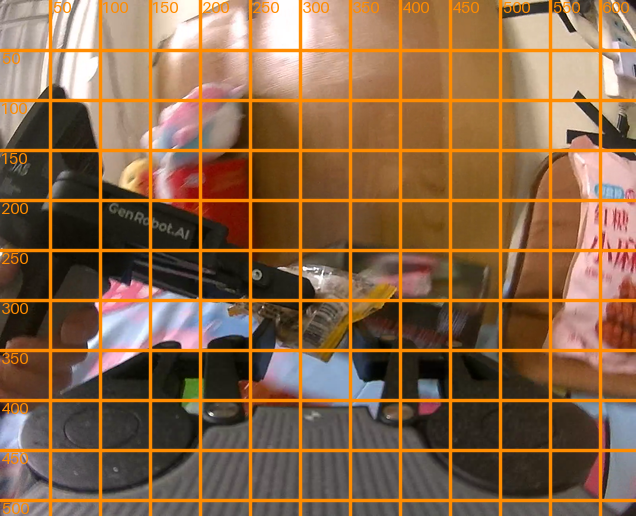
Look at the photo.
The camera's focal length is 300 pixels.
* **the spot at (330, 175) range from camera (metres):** 0.425
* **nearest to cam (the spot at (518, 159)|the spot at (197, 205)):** spot at (518, 159)
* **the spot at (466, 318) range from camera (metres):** 0.217
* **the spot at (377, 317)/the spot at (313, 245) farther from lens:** spot at (313, 245)
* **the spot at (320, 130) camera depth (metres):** 0.406
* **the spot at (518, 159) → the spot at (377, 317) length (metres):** 0.248
